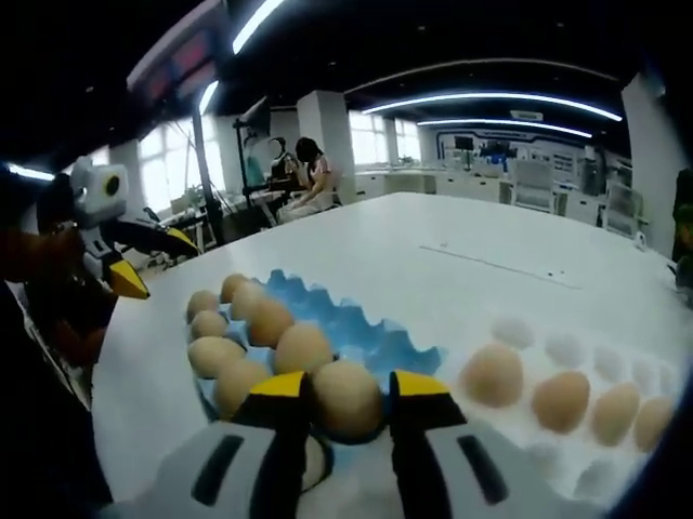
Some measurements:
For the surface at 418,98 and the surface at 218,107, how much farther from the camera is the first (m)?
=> It's 0.74 metres farther away.
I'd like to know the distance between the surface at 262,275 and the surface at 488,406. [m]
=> Estimated: 0.36 metres.
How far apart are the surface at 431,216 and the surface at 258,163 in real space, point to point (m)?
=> Around 1.49 metres.
